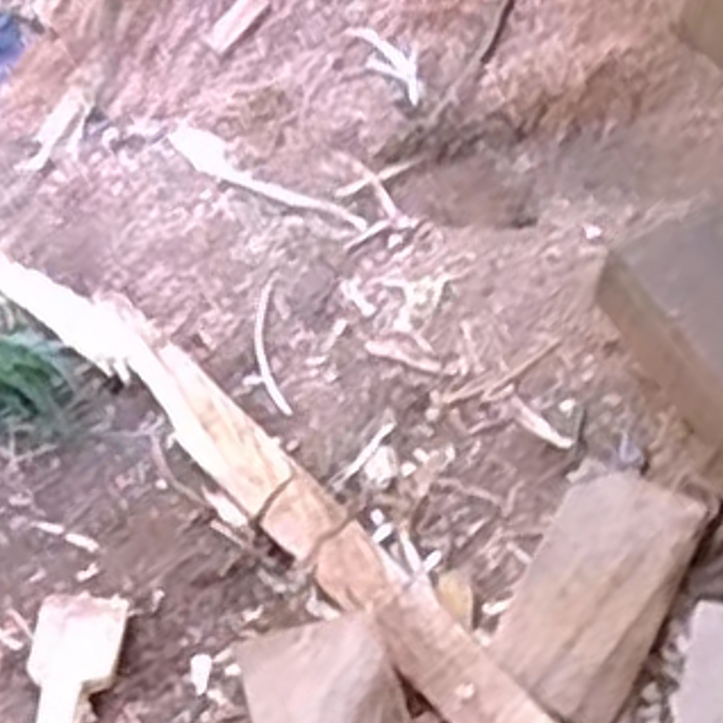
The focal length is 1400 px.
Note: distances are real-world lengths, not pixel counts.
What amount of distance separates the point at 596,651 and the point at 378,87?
25.08 inches

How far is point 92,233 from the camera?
121.4 cm

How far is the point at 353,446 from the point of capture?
1.000 m

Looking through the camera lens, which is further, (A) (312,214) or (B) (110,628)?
(A) (312,214)

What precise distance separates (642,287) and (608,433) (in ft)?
0.362

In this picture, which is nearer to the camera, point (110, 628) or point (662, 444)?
point (110, 628)

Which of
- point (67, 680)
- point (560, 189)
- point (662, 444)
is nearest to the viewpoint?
point (67, 680)

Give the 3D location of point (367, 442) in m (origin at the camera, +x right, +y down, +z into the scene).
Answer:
(0.004, 0.058, 1.003)

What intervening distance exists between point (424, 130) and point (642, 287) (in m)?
0.391

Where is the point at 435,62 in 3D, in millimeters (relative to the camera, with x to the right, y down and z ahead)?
(69, -270, 1313)

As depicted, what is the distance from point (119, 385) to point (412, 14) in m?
0.512

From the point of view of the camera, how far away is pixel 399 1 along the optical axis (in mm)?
1374

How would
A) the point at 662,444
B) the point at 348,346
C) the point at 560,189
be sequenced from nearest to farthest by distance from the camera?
the point at 662,444 < the point at 348,346 < the point at 560,189

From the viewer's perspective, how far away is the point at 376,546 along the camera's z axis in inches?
36.19

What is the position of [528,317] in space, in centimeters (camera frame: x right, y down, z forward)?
(12.7, -3.3, 106.4)

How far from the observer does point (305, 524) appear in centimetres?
93.0

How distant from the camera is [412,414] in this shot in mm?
1015

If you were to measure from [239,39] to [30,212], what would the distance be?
0.287 metres

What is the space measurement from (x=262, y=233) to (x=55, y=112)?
307mm

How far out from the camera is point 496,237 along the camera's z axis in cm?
113.9

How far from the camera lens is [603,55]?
1263 mm

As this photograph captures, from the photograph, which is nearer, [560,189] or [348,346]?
[348,346]

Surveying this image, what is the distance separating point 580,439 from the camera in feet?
3.221
